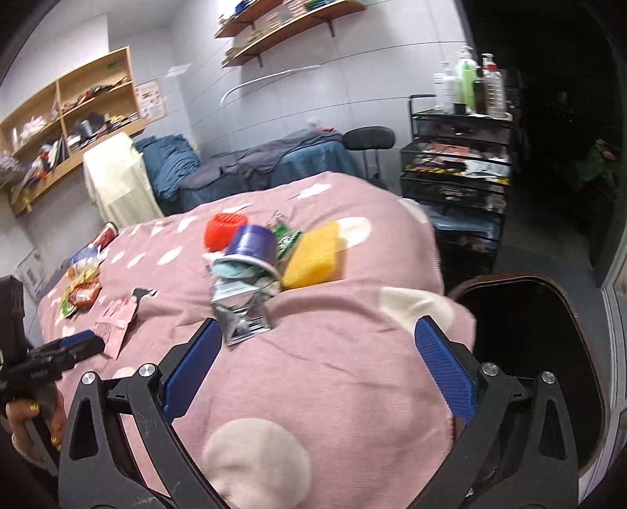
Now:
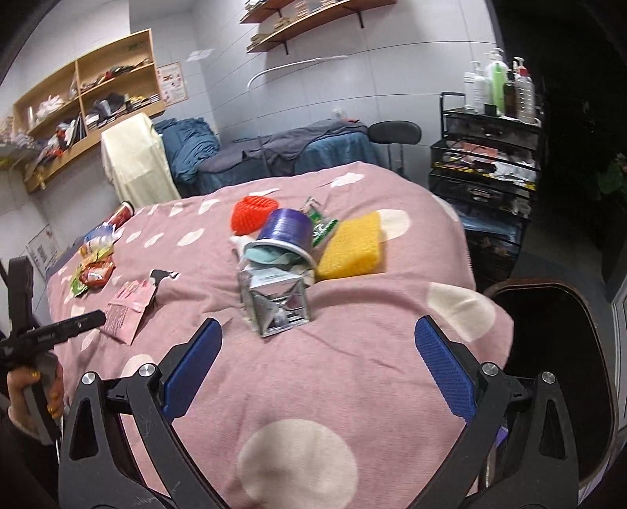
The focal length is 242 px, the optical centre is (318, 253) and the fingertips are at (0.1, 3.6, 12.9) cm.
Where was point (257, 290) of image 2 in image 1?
[219, 303]
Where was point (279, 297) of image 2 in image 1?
[240, 308]
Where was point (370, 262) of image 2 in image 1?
[326, 271]
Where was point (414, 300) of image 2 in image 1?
[365, 305]
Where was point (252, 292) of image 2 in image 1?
[214, 305]
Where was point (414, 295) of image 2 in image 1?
[365, 300]
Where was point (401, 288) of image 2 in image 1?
[351, 294]
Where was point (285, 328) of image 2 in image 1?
[247, 337]
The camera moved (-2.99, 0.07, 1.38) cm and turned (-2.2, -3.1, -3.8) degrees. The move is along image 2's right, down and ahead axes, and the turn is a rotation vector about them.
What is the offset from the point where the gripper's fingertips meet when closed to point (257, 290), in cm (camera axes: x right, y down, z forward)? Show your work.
In image 1: (219, 303)
Lens distortion: too large to triangulate
Estimated depth ≈ 18.8 cm
Right of the camera ≈ -4.9 cm
Down from the camera ≈ 3.0 cm
Offset = (right, down, depth) - fingertips = (-4.9, 3.0, 18.8) - (0.1, 3.6, 12.9) = (-5.0, -0.6, 5.9) cm
Between the fingers? no
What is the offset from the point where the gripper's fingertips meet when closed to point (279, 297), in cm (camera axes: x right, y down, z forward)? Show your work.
In image 1: (240, 308)
Lens distortion: too large to triangulate
Estimated depth ≈ 19.6 cm
Right of the camera = (x - centre x) × depth / focal length = (279 - 318) × 19.6 / 242 = -3.2 cm
Down from the camera = (y - centre y) × depth / focal length = (297 - 253) × 19.6 / 242 = 3.6 cm
Offset = (right, down, depth) - fingertips = (-3.2, 3.6, 19.6) - (0.1, 3.6, 12.9) = (-3.3, 0.0, 6.7) cm
Between the fingers? no
